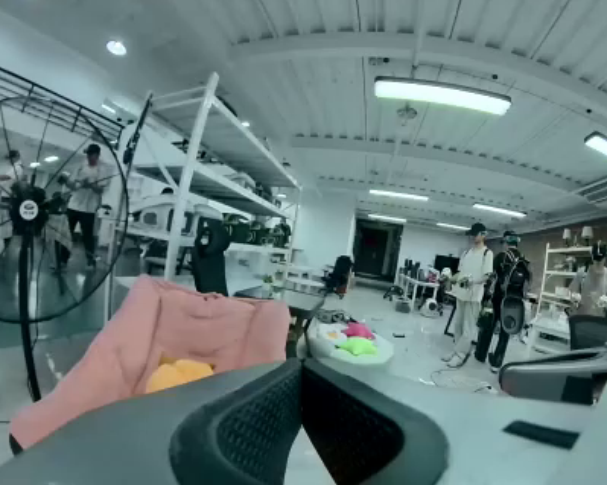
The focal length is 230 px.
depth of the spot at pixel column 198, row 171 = 1.21 m
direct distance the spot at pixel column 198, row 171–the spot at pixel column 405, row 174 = 4.27 m
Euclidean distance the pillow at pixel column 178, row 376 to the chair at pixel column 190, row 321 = 0.27 m
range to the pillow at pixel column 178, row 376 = 0.53 m
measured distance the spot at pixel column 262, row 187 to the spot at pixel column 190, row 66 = 1.64 m
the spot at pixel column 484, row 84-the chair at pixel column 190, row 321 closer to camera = The chair at pixel column 190, row 321
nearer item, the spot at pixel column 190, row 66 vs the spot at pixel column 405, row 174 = The spot at pixel column 190, row 66
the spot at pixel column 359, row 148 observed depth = 3.48 m
